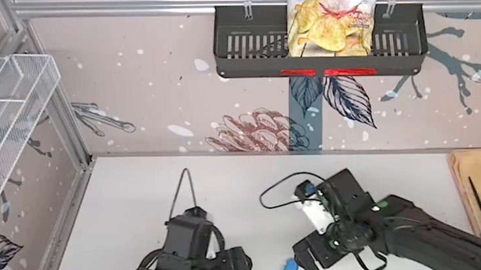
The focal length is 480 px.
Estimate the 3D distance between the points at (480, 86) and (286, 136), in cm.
49.2
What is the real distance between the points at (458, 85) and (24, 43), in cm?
97.3
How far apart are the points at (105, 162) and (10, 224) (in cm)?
30.9
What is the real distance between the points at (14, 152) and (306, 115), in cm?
66.4
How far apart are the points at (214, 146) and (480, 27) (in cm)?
69.3
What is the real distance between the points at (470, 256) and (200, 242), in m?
0.365
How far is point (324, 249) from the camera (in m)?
0.843
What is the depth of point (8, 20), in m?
0.953
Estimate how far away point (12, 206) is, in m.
0.990
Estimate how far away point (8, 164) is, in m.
0.791
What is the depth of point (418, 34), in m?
0.940
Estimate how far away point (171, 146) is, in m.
1.259
